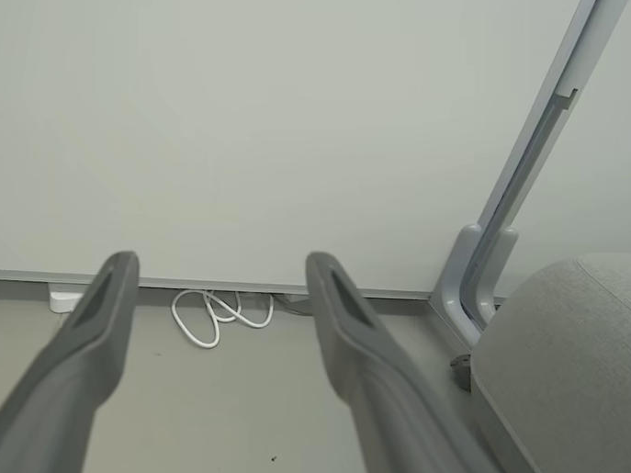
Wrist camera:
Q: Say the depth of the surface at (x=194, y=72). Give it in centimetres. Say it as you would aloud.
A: sixty-one centimetres
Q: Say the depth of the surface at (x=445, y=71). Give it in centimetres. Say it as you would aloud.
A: seventy-one centimetres
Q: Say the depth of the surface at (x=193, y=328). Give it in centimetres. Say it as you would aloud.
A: eighty centimetres
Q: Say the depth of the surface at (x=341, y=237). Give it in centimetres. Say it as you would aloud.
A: eighty-three centimetres
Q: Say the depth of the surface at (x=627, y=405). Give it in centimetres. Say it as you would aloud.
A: forty-nine centimetres
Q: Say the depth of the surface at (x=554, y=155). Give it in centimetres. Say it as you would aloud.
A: eighty-five centimetres
